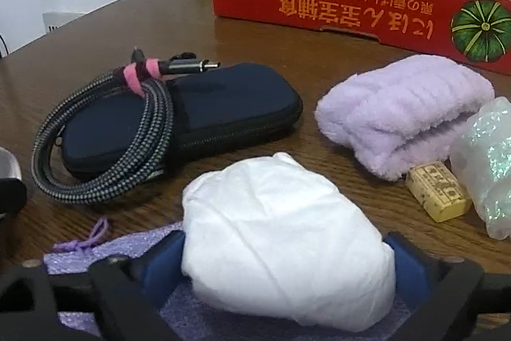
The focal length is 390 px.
(1) To pick up the white bag at column 278, row 243, how wide is it across? I need it in mm. Digits only.
Solution: 68
(2) Camera-to-small yellow block at column 433, row 185 range? I need it in mm. Digits only.
Solution: 179
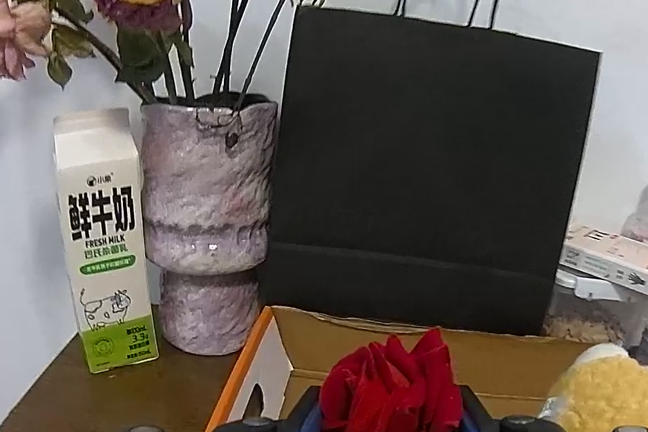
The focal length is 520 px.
(3) To pick up the black paper bag at column 432, row 146, how wide is it across? I need it in mm. Digits only.
Solution: 244
(4) Camera-to-red fabric rose at column 390, row 404 range? I need it in mm. Digits only.
Solution: 123
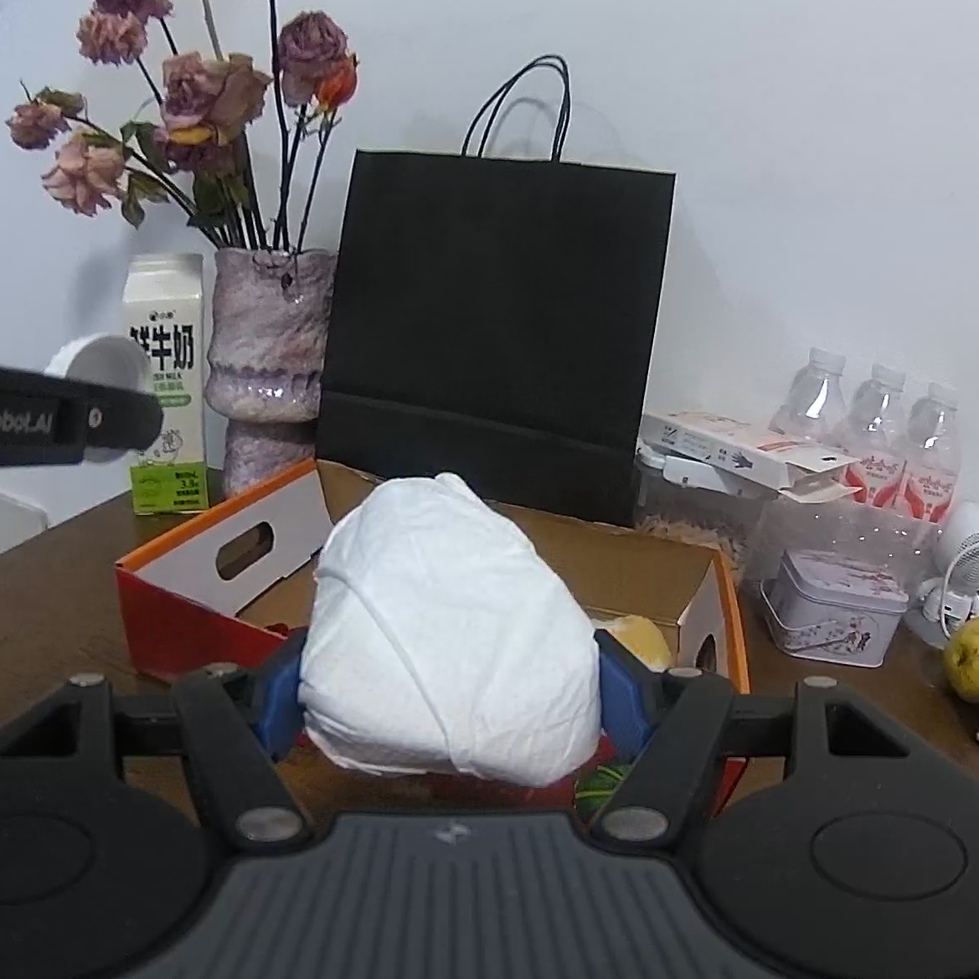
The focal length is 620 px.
(5) Camera-to-white bag at column 450, row 651 range? I need it in mm. Digits only.
Solution: 120
